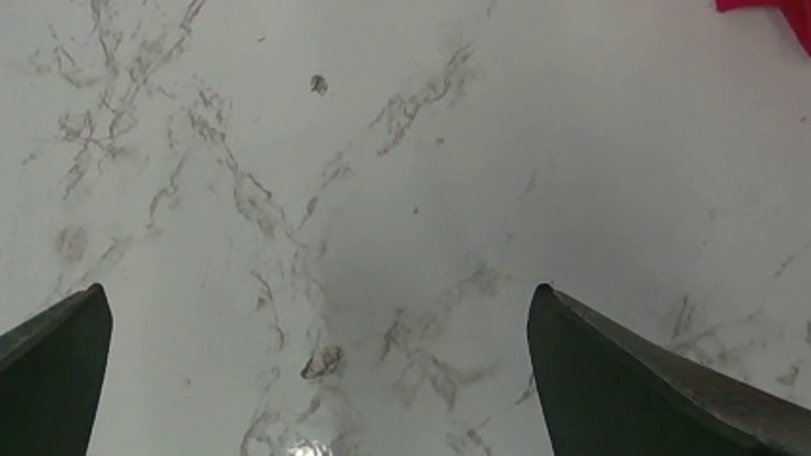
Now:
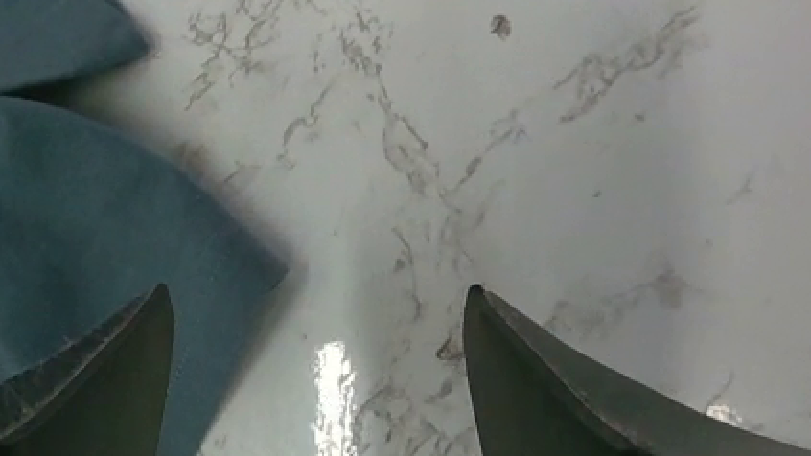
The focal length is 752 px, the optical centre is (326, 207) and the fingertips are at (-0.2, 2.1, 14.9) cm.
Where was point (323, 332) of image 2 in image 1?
[203, 375]
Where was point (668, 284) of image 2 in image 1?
[484, 277]
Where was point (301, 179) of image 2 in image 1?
[169, 242]
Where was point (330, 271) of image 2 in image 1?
[203, 319]
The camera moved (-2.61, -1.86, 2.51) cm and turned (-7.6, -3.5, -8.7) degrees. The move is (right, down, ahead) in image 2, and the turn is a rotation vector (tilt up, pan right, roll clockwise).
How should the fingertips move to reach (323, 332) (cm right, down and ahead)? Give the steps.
Same point in image 1: (203, 375)
Lens distortion: small
Without the rotation = (203, 375) rotated by (7.6, 3.5, 8.7) degrees = (236, 256)
Shift in x = 236 − 323 = -87 px
Pixels from centre = 236 − 326 = -90 px
Depth = (focal length × move right − pixels from centre × move ahead) / shift = (752 × (-2.61) − (-90) × 2.51) / (-87) = (-1962.72 − (-225.9)) / (-87) = -1736.82 / (-87) = 20.0 cm
Right of the camera = (x − centre x) × depth / focal length = (323 − 326) × 20.0 / 752 = -0.1 cm
Down from the camera = (y − centre y) × depth / focal length = (332 − 207) × 20.0 / 752 = 3.3 cm
Offset = (right, down, depth) − fingertips = (-0.1, 3.3, 20.0) − (-0.2, 2.1, 14.9) = (0.1, 1.2, 5.1) cm
Would the fingertips close on that exact spot? no
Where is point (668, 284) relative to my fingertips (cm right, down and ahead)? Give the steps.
Same point in image 1: (484, 277)
Lens distortion: small
Without the rotation = (484, 277) rotated by (7.6, 3.5, 8.7) degrees = (526, 204)
Shift in x = 526 − 668 = -142 px
Pixels from centre = 526 − 326 = 200 px
Depth = (focal length × move right − pixels from centre × move ahead) / shift = (752 × (-2.61) − 200 × 2.51) / (-142) = (-1962.72 − 502) / (-142) = -2464.72 / (-142) = 17.4 cm
Right of the camera = (x − centre x) × depth / focal length = (668 − 326) × 17.4 / 752 = 7.9 cm
Down from the camera = (y − centre y) × depth / focal length = (284 − 207) × 17.4 / 752 = 1.8 cm
Offset = (right, down, depth) − fingertips = (7.9, 1.8, 17.4) − (-0.2, 2.1, 14.9) = (8.1, -0.3, 2.5) cm
Would the fingertips close on that exact spot? no
